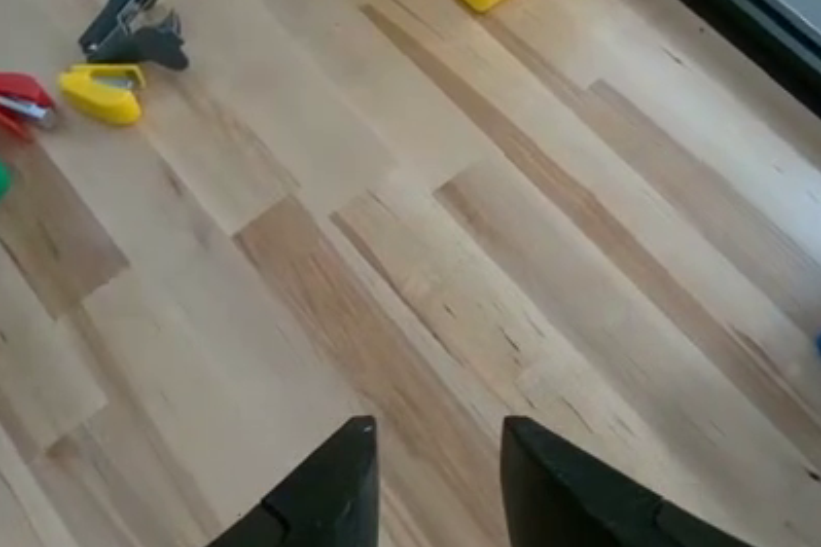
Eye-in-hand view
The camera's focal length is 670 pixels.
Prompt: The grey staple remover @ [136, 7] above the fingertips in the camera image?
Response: Yes

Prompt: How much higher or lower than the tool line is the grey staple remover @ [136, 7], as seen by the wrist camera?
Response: Up by 9.2 cm

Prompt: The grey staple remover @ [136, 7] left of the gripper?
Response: Yes

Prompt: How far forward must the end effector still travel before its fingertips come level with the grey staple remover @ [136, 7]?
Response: 28.8 cm

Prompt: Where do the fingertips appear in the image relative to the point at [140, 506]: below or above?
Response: Above

